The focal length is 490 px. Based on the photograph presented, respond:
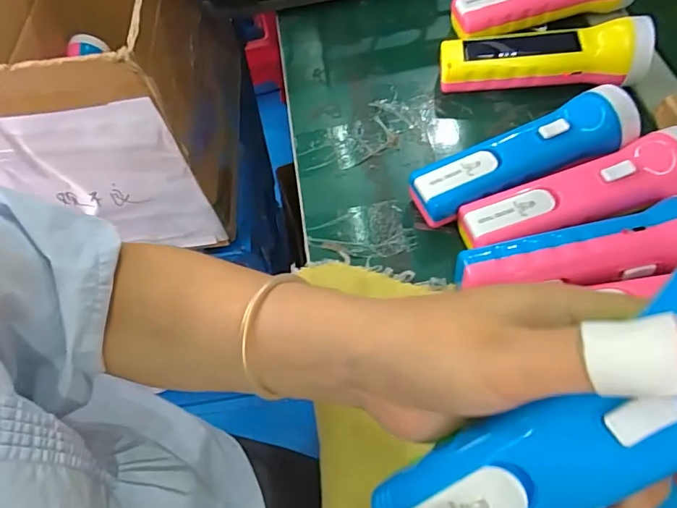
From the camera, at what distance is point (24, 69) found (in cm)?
36.7

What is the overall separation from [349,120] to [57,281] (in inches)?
10.66

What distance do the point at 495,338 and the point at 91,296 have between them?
20.5cm

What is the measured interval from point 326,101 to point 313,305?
0.28m

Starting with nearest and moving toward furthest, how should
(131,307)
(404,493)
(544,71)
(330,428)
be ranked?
(404,493) → (131,307) → (330,428) → (544,71)

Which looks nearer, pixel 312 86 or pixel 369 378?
pixel 369 378

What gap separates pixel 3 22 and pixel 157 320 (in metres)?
0.53

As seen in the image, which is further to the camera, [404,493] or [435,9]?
[435,9]

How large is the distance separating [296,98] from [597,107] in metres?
0.25

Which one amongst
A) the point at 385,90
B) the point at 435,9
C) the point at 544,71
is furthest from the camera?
the point at 435,9

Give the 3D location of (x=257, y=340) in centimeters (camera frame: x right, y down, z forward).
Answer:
(-3.8, 4.0, 22.9)

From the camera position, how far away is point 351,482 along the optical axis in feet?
0.93

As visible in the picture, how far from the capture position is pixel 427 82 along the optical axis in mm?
445

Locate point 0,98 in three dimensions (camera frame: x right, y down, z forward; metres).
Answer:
(-0.264, -0.122, 0.384)

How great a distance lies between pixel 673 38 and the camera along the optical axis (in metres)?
0.55

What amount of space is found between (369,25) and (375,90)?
0.312ft

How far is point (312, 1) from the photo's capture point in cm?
52.0

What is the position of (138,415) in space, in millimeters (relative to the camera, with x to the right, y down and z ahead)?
(-161, 130, 397)

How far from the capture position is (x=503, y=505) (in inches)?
6.49

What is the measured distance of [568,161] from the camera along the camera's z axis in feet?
1.15

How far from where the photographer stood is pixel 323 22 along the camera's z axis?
1.662 ft

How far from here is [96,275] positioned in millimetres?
259

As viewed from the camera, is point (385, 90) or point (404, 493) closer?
point (404, 493)
